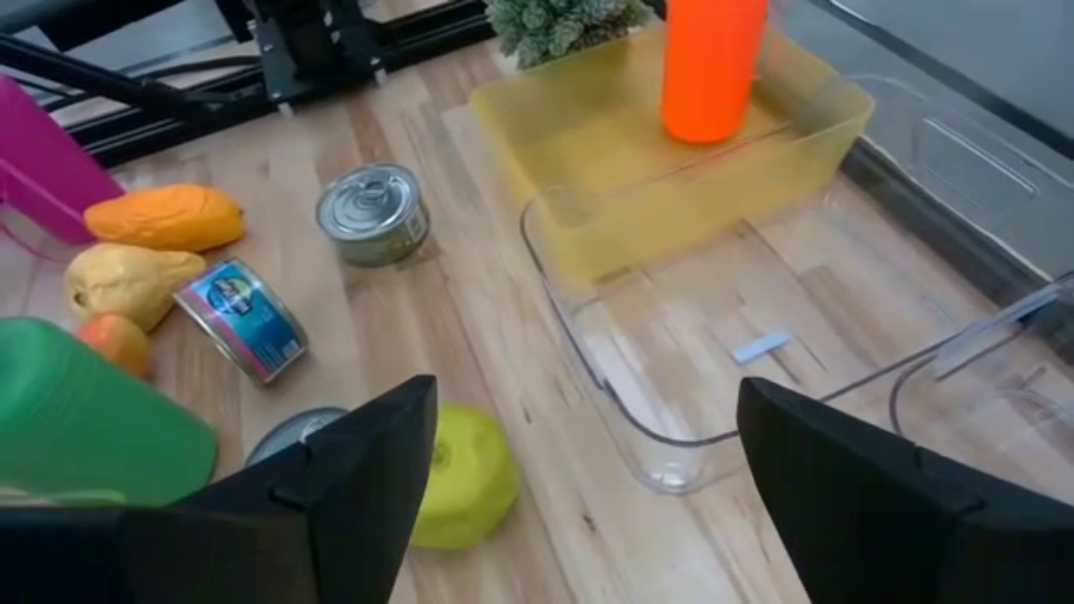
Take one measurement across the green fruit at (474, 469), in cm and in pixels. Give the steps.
Physical size ≈ 6.7 cm
Edge pixels: (457, 548), (486, 415)
Size in the image = √((486 - 457)² + (548 - 415)²) = 136 px
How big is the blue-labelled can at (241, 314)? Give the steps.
Physical size ≈ 7.7 cm
Edge pixels: (204, 274), (288, 365)
Size in the image = √((288 - 204)² + (365 - 274)²) = 124 px
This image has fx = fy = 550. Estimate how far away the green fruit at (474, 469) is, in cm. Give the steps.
Distance = focal length · physical size / size in the image = 550 · 6.7 / 136 = 27.1 cm
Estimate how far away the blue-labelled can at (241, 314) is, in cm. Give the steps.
Distance = focal length · physical size / size in the image = 550 · 7.7 / 124 = 34.2 cm
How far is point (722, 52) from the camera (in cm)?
40.4
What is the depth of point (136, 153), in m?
0.57
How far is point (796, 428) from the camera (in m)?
0.09
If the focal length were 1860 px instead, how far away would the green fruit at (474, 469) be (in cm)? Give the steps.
Distance = focal length · physical size / size in the image = 1860 · 6.7 / 136 = 91.6 cm
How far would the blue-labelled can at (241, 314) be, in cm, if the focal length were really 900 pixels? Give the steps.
Distance = focal length · physical size / size in the image = 900 · 7.7 / 124 = 55.9 cm
